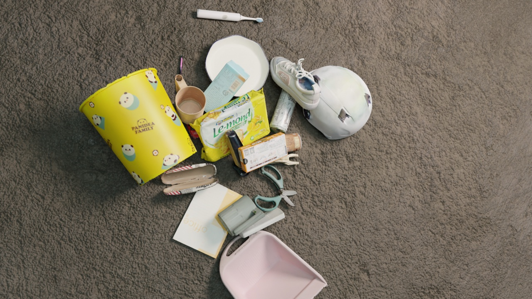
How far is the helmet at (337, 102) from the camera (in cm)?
124.8
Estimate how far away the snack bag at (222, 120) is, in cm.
115.2
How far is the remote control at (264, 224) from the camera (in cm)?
116.9
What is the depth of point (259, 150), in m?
1.130
